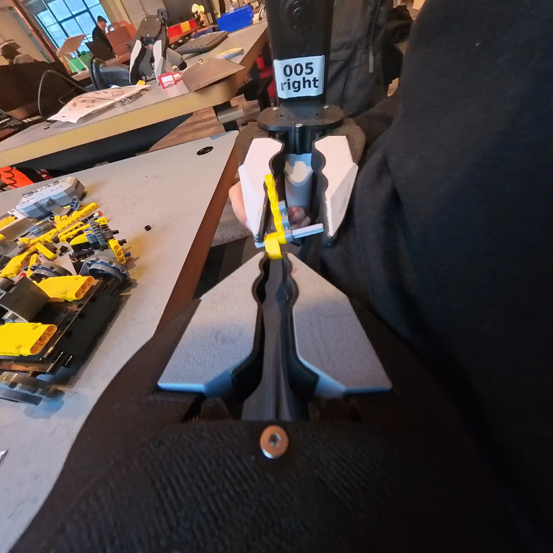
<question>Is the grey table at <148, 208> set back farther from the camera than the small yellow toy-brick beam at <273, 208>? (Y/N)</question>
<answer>Y</answer>
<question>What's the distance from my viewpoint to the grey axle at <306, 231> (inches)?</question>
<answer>About 5.2 in from the camera.</answer>
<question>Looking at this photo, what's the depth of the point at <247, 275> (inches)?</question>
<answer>The point at <247, 275> sits about 4.3 in away.</answer>
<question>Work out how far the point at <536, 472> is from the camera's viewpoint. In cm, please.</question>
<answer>Depth: 6.8 cm.</answer>
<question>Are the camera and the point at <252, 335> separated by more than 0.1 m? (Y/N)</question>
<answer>N</answer>
